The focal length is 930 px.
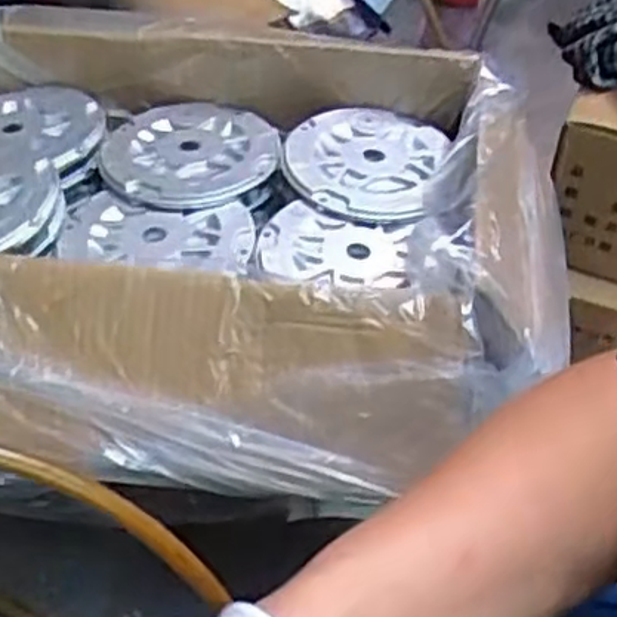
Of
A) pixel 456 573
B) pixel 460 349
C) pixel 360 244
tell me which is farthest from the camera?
pixel 360 244

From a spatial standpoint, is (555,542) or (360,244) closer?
(555,542)

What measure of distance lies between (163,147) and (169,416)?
0.256 m

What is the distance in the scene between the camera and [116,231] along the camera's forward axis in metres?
0.665

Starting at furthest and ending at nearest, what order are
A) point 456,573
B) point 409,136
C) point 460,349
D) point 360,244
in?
1. point 409,136
2. point 360,244
3. point 460,349
4. point 456,573

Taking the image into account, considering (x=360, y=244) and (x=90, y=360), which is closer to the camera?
(x=90, y=360)

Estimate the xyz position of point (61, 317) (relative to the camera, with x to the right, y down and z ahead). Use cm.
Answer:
(-14.9, 0.5, 56.9)

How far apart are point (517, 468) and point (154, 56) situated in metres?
0.487

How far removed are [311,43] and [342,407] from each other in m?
0.330

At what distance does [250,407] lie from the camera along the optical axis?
1.826 feet

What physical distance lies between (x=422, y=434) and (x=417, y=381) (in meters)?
0.031

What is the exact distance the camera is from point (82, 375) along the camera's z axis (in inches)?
22.32

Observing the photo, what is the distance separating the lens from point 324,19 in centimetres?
105.3

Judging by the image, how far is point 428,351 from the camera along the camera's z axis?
1.756 feet

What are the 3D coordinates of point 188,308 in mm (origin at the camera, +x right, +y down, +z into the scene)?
(-71, 0, 559)

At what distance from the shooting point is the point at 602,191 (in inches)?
40.81

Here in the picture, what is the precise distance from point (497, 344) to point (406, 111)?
0.828 feet

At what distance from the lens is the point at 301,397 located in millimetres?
552

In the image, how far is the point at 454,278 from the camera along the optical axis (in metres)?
0.542

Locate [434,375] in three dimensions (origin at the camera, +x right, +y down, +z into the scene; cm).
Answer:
(7.3, 3.8, 53.5)

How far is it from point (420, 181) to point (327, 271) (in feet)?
0.363

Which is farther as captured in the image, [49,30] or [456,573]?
[49,30]

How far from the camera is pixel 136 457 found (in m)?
0.559
